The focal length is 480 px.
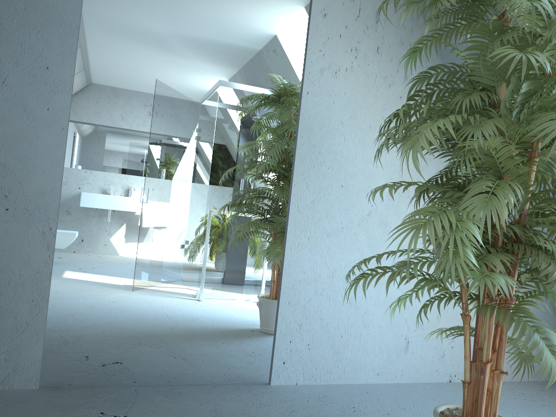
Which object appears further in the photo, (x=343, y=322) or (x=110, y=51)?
(x=343, y=322)

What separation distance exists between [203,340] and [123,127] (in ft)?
3.61

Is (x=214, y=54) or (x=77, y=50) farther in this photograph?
(x=214, y=54)

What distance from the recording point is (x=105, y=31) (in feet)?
7.31

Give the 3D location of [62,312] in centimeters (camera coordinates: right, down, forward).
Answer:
(-98, 47, 220)

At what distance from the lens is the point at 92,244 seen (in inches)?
87.9

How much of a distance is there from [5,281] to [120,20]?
1280 millimetres

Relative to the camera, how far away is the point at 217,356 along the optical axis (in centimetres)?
244

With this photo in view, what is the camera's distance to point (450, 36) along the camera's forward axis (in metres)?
1.85

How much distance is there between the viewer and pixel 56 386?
7.21 feet

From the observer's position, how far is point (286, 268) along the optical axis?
2.54 m

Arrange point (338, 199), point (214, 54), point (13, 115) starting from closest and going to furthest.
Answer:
point (13, 115) < point (214, 54) < point (338, 199)

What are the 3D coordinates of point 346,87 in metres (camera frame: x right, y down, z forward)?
(0.37, -0.66, 2.62)

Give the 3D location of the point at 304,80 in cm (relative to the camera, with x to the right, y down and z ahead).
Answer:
(14, -67, 254)

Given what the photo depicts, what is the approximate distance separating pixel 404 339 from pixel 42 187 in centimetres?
207

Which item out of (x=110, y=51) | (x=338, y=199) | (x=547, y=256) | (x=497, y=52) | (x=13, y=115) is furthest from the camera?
(x=338, y=199)

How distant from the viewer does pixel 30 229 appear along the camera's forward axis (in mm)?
2131

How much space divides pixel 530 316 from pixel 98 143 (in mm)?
1872

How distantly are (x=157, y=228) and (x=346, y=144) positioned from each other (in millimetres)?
1096

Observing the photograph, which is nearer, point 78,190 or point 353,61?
point 78,190

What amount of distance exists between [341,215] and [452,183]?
962 mm

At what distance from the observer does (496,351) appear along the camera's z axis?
1663 millimetres

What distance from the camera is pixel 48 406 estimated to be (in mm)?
1992
